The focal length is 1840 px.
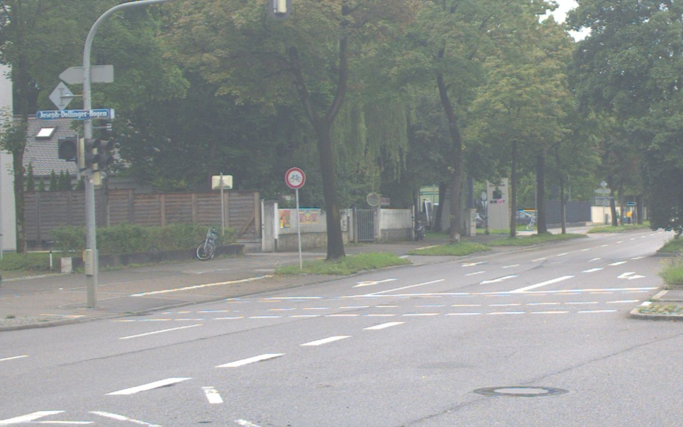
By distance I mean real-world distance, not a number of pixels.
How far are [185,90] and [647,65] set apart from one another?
15.3 meters

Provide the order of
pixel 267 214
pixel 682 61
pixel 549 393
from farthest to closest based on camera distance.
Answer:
1. pixel 267 214
2. pixel 682 61
3. pixel 549 393

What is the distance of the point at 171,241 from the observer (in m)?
57.5

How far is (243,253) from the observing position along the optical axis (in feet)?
208

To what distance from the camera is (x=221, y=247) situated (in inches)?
2369

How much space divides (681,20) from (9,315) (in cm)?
3317

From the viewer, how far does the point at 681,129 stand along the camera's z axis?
5863cm

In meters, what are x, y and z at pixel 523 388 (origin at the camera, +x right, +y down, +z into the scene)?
(1.54, 1.47, 15.52)

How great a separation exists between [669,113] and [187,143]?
19.6m

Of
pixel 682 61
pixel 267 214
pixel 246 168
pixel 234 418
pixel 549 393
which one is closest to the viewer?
pixel 234 418

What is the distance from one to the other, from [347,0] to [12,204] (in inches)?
729

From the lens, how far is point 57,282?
43847mm

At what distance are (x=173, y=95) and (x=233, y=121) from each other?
8984 mm

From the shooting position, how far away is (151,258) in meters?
54.5

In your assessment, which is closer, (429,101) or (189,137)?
(189,137)

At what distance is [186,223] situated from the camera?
2292 inches

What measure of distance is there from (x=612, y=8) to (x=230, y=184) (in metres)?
14.6

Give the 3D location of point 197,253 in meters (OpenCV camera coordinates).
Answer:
(-4.58, 1.24, 58.66)

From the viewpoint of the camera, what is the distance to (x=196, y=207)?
232 feet

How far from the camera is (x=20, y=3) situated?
2007 inches

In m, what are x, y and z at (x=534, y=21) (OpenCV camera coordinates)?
(8.07, -7.98, 76.87)

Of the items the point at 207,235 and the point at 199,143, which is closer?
the point at 207,235

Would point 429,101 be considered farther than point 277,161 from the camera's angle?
Yes
